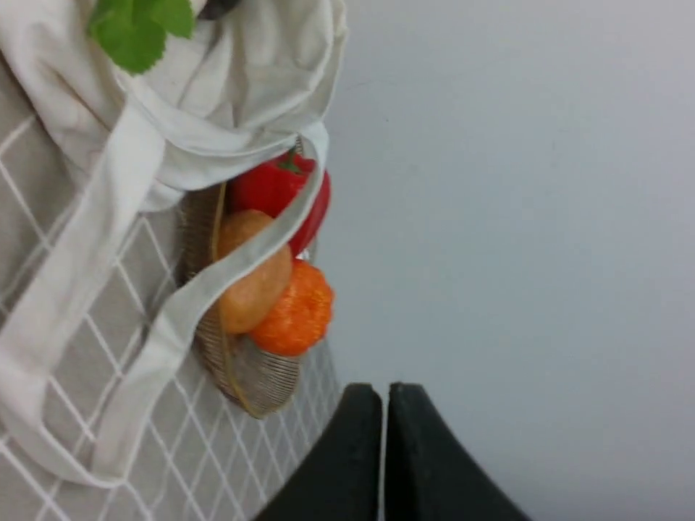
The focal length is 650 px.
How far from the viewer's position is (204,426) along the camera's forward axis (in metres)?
0.479

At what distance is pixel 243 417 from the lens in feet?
1.852

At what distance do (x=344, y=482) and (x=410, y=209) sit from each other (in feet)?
1.967

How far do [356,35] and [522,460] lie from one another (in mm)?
627

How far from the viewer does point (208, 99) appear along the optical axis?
1.404ft

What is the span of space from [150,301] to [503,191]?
14.79 inches

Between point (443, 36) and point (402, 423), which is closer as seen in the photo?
point (402, 423)

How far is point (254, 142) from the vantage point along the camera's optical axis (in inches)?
14.60

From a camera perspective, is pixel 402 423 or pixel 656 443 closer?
pixel 402 423

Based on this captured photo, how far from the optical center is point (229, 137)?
1.184 feet

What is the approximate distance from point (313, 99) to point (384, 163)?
257 millimetres

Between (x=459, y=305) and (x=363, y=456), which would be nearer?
(x=363, y=456)

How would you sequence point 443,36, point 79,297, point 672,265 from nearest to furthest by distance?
point 79,297
point 443,36
point 672,265

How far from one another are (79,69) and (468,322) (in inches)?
22.17

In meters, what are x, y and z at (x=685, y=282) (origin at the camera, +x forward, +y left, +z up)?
(0.670, -0.352, -0.023)

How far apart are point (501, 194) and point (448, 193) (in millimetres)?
52

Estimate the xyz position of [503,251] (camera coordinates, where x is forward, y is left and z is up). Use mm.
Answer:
(684, -165, 10)

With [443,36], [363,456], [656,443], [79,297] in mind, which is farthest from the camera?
[656,443]

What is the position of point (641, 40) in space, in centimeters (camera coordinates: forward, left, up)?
(52.8, -24.0, 18.0)

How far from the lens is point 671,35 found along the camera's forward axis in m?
0.523

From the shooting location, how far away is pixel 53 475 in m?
0.308

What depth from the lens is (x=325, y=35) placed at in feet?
1.311

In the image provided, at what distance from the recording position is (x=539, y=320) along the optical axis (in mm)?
737
